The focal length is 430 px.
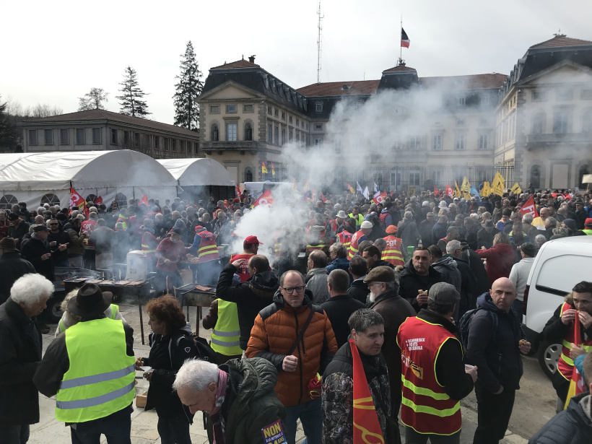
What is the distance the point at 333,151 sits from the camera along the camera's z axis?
4309 centimetres

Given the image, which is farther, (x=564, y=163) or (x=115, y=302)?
(x=564, y=163)

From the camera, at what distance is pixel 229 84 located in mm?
46312

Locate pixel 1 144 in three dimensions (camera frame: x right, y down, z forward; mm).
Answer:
(-32908, -8700, 48469)

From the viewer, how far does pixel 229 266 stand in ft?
14.4

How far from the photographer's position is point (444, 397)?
3107 millimetres

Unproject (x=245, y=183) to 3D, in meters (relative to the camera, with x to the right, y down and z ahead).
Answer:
(-3.25, -2.48, 28.16)

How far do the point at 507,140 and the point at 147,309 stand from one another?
42.6 meters

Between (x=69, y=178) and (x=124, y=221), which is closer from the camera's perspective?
(x=124, y=221)

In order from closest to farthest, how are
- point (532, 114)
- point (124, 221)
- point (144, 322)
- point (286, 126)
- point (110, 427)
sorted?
1. point (110, 427)
2. point (144, 322)
3. point (124, 221)
4. point (532, 114)
5. point (286, 126)

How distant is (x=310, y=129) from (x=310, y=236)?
47258mm

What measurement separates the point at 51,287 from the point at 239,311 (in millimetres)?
1611

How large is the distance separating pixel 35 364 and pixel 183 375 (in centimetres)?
159

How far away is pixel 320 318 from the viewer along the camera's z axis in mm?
3387

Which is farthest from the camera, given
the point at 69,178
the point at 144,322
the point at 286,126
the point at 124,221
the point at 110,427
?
the point at 286,126

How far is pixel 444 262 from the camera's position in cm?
541

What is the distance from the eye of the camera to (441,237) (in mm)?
9336

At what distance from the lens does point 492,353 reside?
3.47 meters

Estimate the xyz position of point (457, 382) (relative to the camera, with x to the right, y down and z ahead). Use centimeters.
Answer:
(111, 110, 298)

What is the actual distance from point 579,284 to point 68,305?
403 cm

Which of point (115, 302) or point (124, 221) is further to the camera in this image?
point (124, 221)

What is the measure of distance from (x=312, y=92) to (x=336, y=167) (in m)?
20.6

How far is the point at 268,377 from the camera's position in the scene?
7.64 ft
